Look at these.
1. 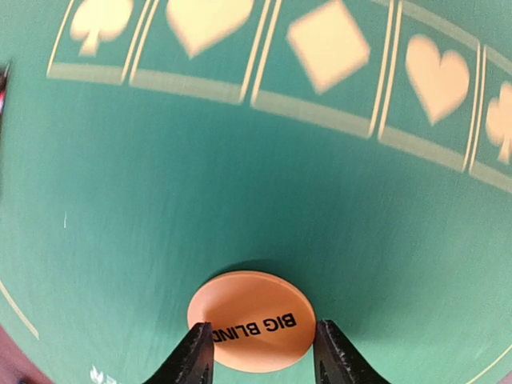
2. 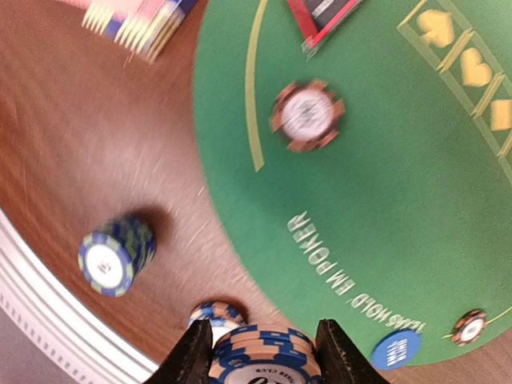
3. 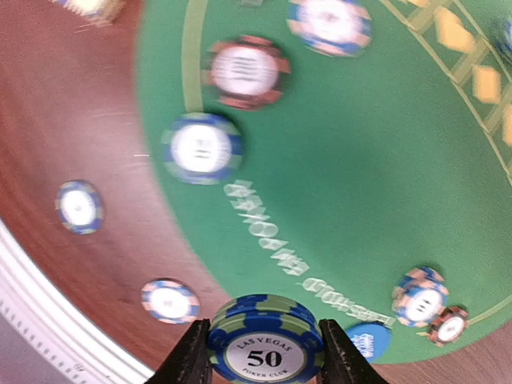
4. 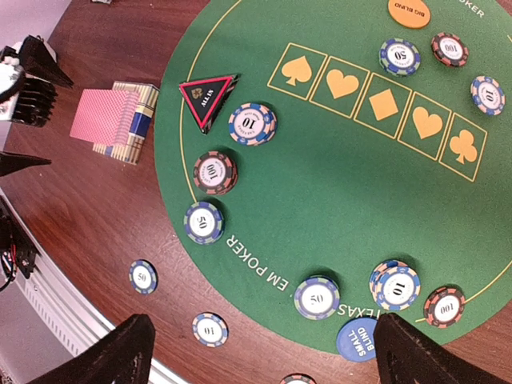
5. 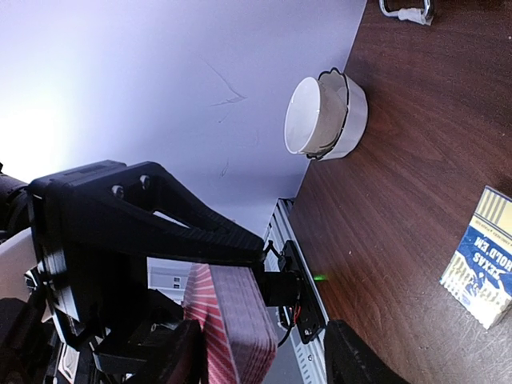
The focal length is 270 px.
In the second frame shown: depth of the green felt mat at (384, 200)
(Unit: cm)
Around 17.0 cm
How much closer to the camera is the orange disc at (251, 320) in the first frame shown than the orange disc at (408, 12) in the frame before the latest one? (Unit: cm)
13.3 cm
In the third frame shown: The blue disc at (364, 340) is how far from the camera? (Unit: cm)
Around 17.9 cm
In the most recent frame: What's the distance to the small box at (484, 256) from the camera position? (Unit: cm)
Around 15.1 cm
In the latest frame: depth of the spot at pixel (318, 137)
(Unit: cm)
Around 34.4 cm
